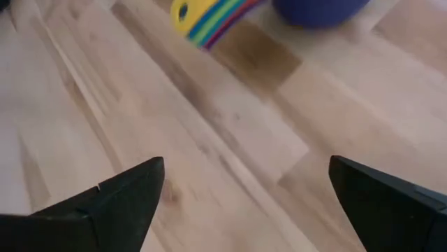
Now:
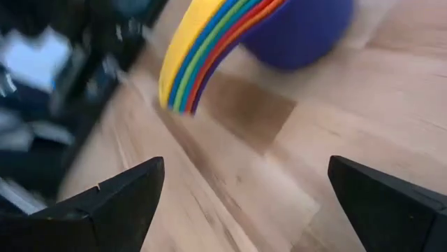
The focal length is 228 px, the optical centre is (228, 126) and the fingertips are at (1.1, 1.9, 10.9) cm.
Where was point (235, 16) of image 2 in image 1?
out of view
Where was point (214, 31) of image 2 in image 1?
out of view
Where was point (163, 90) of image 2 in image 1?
[182, 16]
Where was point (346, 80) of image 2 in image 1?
[349, 55]
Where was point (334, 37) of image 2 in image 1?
[351, 13]
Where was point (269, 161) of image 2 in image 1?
[269, 107]
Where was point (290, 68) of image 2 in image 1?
[301, 25]
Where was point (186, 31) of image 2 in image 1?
out of view
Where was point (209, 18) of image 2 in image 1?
out of view
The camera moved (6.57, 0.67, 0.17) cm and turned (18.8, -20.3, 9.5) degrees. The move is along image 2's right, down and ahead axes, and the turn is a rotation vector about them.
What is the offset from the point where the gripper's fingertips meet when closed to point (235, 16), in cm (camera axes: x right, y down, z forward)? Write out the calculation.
In image 1: out of view, so can't triangulate
Depth ~ 12.1 cm
Right of the camera = (x - centre x) * depth / focal length = (235 - 228) * 12.1 / 228 = 0.4 cm
Down from the camera = (y - centre y) * depth / focal length = (16 - 126) * 12.1 / 228 = -5.8 cm
Offset = (right, down, depth) - fingertips = (0.4, -5.8, 12.1) - (1.1, 1.9, 10.9) = (-0.7, -7.7, 1.2) cm
Between the fingers? no
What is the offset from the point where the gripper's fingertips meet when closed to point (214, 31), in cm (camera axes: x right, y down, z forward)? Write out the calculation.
In image 1: out of view, so can't triangulate
Depth ~ 12.7 cm
Right of the camera = (x - centre x) * depth / focal length = (214 - 228) * 12.7 / 228 = -0.8 cm
Down from the camera = (y - centre y) * depth / focal length = (31 - 126) * 12.7 / 228 = -5.3 cm
Offset = (right, down, depth) - fingertips = (-0.8, -5.3, 12.7) - (1.1, 1.9, 10.9) = (-1.9, -7.2, 1.8) cm
Between the fingers? no
